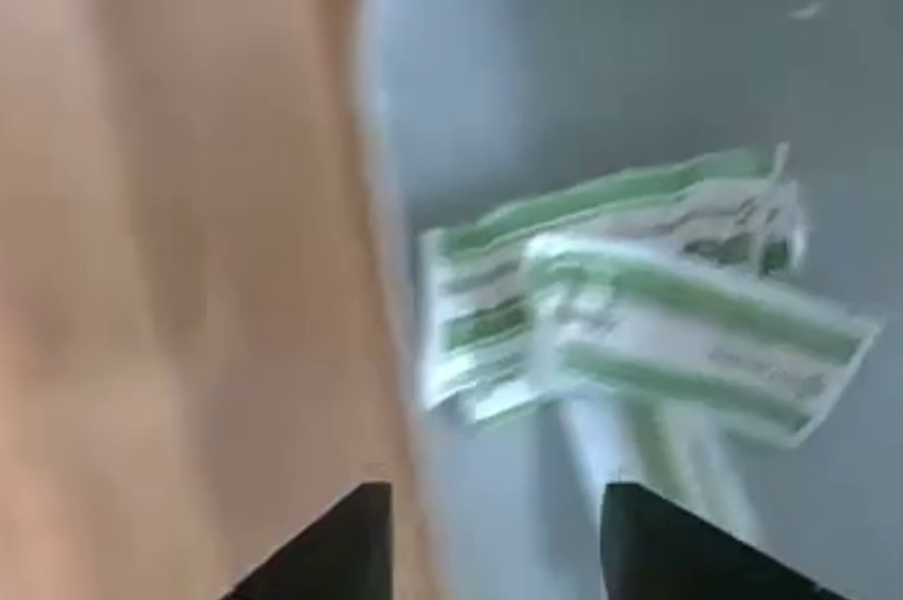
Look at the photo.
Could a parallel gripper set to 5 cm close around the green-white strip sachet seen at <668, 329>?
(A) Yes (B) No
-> A
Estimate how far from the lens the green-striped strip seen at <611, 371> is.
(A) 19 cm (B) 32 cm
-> A
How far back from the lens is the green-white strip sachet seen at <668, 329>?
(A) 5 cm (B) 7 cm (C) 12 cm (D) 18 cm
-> D
